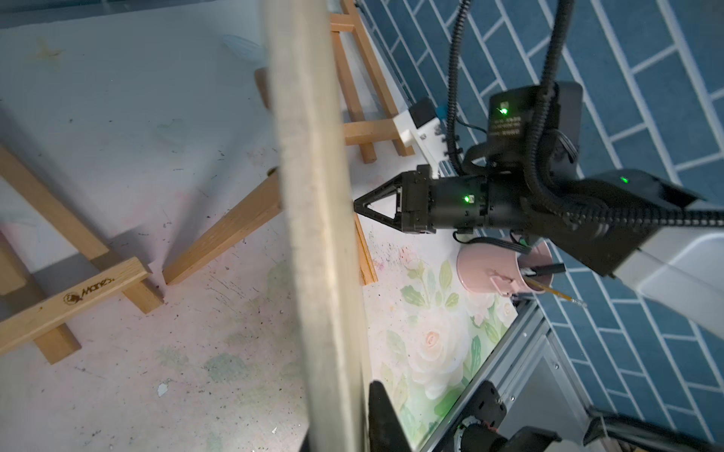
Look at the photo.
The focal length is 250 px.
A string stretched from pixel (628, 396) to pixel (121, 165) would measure 93 cm.
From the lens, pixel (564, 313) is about 53 cm away.
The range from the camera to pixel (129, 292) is 27 cm.
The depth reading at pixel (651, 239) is 17 cm.
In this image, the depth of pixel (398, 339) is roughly 42 cm.
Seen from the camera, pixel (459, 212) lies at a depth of 26 cm.
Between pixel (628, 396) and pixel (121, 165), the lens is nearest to pixel (121, 165).
